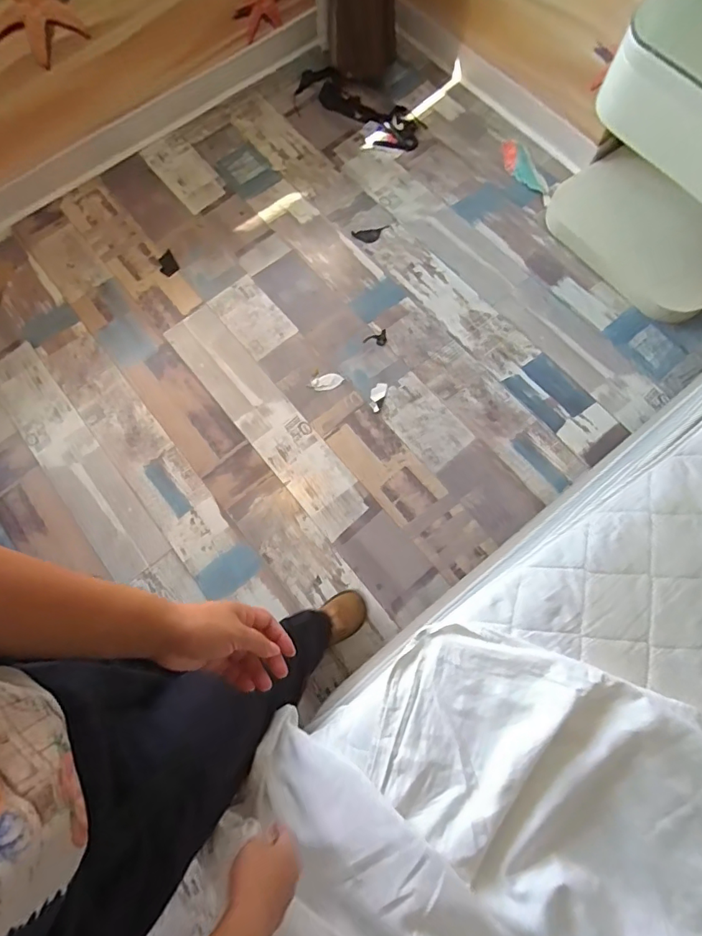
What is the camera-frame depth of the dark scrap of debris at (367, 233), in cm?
153.3
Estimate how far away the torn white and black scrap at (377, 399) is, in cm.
136.3
